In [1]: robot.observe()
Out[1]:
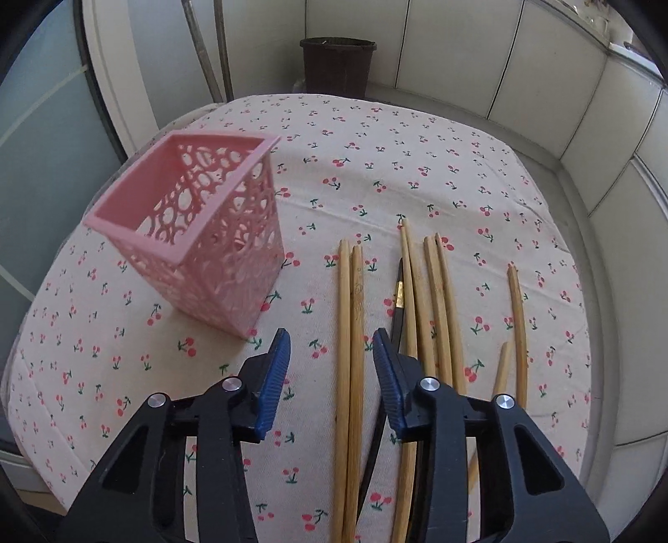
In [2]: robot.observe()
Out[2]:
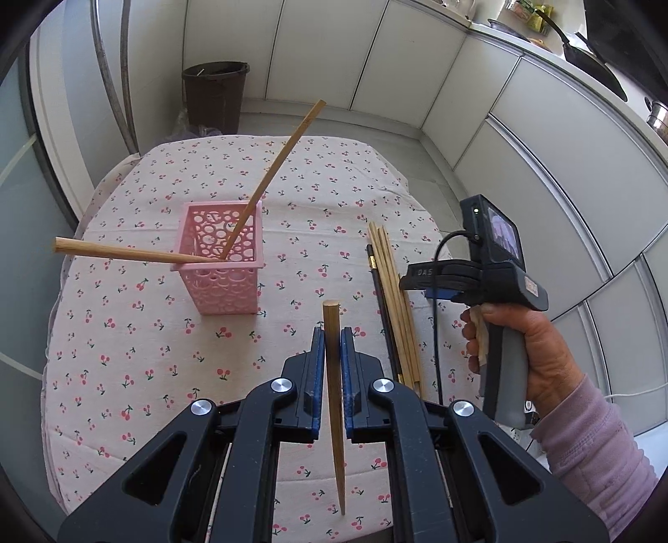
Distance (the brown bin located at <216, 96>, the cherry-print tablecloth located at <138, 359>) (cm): 85
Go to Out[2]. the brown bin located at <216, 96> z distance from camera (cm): 66
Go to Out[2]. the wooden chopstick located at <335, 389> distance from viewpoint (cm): 11
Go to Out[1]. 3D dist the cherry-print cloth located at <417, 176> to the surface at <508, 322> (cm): 19
